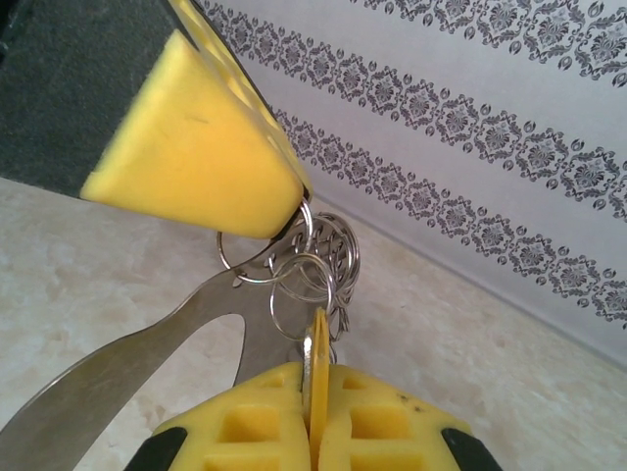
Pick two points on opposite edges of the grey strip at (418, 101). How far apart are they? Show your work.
Physical size ≈ 6.7 cm
Opposite edges: (408, 127), (427, 83)
Apparent size = √((427 - 408)² + (127 - 83)²) = 48 px
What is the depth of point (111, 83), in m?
0.068
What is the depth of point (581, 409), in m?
0.441
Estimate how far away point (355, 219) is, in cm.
69.7
